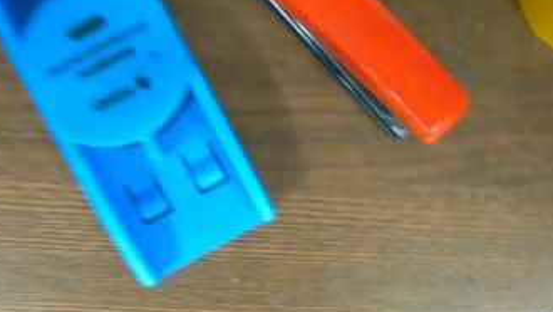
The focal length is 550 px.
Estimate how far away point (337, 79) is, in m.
0.203
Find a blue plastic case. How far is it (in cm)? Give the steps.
Pixel: (119, 89)
Opposite edges: (36, 103), (175, 28)
Span in the image = √((175 − 36)² + (103 − 28)²) = 158 px
Physical span ≈ 5.0 cm
Depth = focal length × physical span / span in the image = 550 × 5.0 / 158 = 17.4 cm
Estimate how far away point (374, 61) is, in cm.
16.8
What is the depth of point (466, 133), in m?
0.210
